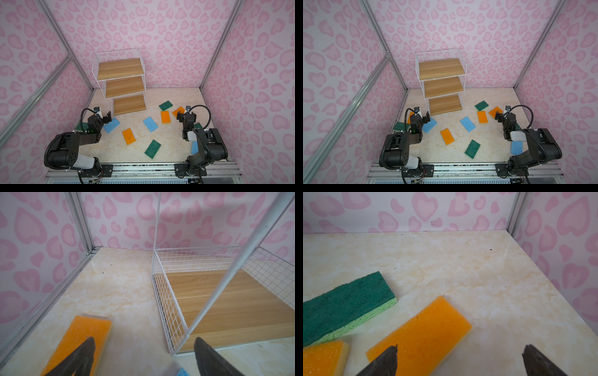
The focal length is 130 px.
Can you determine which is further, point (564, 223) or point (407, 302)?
point (564, 223)

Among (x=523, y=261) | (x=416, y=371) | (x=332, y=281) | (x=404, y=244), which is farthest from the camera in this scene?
(x=404, y=244)

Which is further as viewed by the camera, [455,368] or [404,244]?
[404,244]

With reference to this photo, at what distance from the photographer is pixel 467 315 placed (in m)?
0.212

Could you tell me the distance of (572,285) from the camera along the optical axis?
0.893 ft

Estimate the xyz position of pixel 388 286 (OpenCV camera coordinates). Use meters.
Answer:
(-0.103, 0.005, 0.224)

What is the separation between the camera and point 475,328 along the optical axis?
0.199m

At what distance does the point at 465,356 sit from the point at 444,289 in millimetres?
115

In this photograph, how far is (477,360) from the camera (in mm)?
170

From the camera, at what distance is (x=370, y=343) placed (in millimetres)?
187

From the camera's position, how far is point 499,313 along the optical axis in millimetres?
215

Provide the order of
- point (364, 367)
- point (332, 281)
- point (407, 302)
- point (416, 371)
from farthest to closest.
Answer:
point (332, 281) > point (407, 302) > point (364, 367) > point (416, 371)

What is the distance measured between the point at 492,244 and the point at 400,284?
264mm

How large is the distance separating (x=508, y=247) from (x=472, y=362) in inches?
11.79

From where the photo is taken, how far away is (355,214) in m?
0.377

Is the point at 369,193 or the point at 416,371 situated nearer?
the point at 416,371

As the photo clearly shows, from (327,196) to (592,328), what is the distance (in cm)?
67.4

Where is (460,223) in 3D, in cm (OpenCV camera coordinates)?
(3.3, -19.0, 42.3)

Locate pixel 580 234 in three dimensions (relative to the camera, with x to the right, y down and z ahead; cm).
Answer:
(27.3, -9.8, 24.7)

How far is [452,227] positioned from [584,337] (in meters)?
0.410

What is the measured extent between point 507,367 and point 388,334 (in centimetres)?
16.9

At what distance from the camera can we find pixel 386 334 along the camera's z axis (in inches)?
7.66

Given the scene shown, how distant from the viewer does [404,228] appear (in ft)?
1.371
